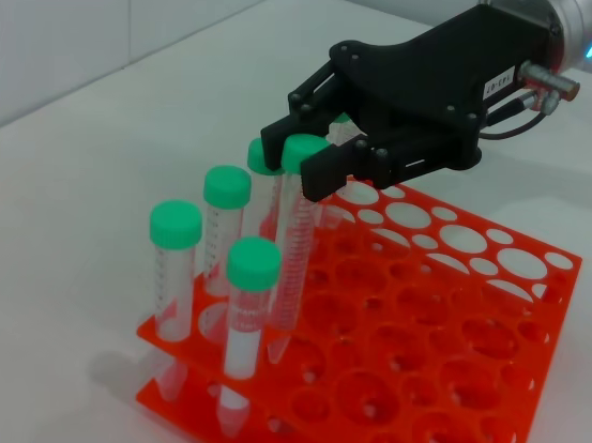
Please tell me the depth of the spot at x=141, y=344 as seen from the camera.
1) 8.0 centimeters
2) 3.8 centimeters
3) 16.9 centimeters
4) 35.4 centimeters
4) 35.4 centimeters
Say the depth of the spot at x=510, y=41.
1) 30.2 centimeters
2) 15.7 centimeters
1) 30.2 centimeters
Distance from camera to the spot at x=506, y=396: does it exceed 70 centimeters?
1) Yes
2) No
2) No
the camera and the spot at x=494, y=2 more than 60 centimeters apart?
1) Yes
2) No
2) No
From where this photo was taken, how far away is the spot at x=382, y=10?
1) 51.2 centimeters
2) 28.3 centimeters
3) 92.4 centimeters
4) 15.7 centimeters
3) 92.4 centimeters
